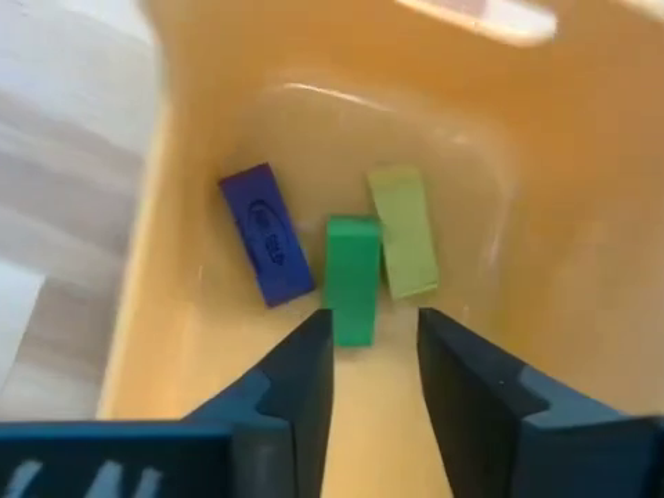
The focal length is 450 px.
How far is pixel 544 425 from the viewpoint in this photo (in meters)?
0.06

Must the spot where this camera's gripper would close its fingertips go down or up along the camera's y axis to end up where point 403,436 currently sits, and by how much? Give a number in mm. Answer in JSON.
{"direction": "down", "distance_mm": 60}

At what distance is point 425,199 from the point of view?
180 mm

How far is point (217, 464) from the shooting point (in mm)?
35

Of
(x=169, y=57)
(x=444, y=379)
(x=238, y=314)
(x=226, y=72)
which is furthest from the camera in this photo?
(x=238, y=314)

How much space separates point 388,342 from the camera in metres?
0.18

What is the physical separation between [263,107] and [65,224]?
8.2 cm

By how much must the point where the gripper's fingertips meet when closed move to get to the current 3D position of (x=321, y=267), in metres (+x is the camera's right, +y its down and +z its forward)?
(-0.016, -0.011, 0.066)

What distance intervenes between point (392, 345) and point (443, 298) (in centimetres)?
2.9

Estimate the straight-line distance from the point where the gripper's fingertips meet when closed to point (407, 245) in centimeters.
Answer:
7.5

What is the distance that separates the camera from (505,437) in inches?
2.44

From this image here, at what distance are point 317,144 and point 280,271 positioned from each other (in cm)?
5.0

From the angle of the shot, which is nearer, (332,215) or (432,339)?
(432,339)

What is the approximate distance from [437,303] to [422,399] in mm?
41

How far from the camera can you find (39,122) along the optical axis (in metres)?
0.15

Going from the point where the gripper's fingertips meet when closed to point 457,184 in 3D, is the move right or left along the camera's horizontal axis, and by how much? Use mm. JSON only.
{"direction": "right", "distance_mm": 39}

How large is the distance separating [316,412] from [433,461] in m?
0.14

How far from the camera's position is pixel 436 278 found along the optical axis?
181 mm

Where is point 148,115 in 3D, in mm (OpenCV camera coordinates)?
(-65, -47, 159)

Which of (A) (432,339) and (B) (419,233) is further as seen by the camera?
(B) (419,233)

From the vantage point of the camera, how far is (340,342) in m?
0.17

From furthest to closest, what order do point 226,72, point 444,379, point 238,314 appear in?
point 238,314, point 226,72, point 444,379

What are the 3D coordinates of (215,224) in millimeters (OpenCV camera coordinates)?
(-43, -9, 166)

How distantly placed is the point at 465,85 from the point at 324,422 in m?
0.14

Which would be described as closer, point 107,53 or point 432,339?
point 432,339

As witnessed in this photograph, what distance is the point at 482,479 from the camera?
0.07m

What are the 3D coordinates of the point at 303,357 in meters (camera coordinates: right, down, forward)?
(-0.005, 0.019, 0.077)
